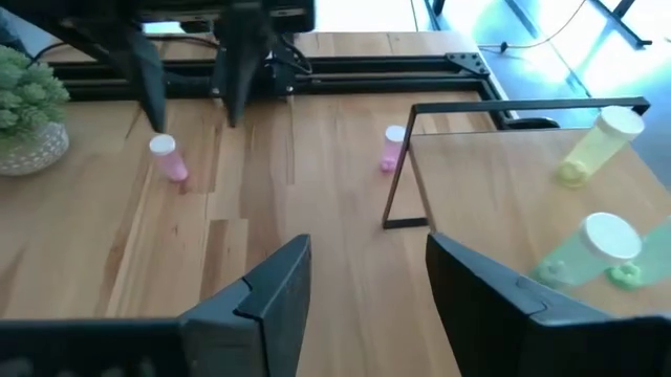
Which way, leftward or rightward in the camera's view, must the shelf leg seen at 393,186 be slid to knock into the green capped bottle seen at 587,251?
rightward

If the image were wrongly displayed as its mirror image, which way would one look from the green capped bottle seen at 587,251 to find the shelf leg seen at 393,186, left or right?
right

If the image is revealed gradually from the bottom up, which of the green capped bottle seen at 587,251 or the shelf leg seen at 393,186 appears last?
the shelf leg

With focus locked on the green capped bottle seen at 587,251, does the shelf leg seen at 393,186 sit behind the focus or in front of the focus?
behind the focus

